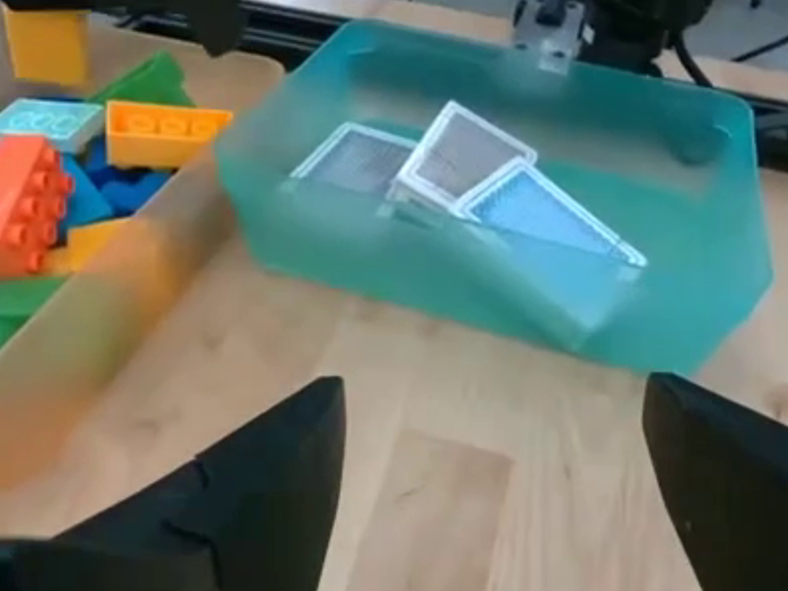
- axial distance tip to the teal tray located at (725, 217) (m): 0.227
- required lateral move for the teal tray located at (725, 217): right
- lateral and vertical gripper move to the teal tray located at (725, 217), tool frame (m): 0.141 to the right, then 0.026 down
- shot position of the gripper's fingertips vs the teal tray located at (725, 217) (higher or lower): lower
